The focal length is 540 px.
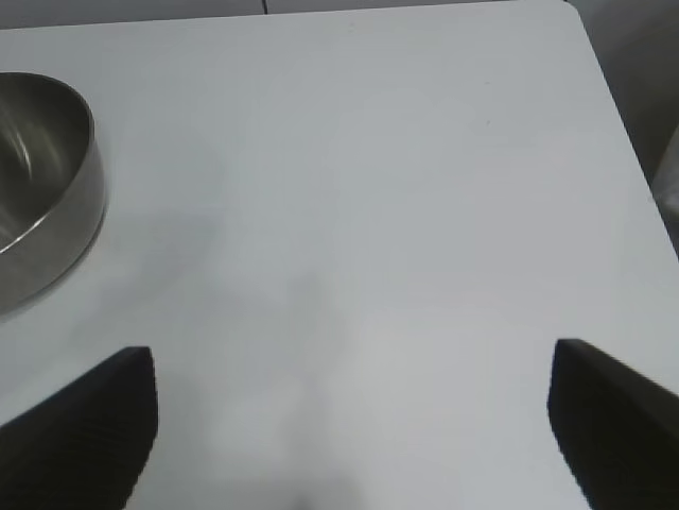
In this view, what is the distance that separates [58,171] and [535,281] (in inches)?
15.12

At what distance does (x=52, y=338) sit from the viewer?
1.213 ft

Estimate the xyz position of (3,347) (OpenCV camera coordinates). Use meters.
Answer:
(-0.226, 0.070, 0.366)

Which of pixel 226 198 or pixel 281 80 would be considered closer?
pixel 226 198

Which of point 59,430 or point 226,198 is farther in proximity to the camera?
point 226,198

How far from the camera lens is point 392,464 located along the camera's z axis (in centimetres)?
31.4

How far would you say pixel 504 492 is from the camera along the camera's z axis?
0.996 feet

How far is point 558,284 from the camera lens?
38.7 centimetres

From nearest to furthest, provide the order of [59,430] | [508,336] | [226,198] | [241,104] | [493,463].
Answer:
[59,430]
[493,463]
[508,336]
[226,198]
[241,104]

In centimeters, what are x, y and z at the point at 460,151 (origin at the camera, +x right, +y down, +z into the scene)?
(10.2, -8.0, 47.2)

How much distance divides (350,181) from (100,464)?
37.2 centimetres

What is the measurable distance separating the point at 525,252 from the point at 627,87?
0.438 m

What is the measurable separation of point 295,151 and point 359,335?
0.189 m

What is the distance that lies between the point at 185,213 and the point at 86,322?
11.1cm

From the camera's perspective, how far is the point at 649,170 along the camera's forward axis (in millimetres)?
608

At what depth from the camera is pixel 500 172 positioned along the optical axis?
456 mm

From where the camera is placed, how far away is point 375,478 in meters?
0.309

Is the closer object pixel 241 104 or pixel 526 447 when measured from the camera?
pixel 526 447

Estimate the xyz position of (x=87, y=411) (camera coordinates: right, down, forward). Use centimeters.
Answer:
(-4.3, 2.9, 9.3)

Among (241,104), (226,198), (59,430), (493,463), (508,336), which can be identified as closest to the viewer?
(59,430)

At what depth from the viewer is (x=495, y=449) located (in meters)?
0.317

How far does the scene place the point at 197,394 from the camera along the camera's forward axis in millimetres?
342

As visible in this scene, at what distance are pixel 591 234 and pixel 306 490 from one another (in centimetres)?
27.5
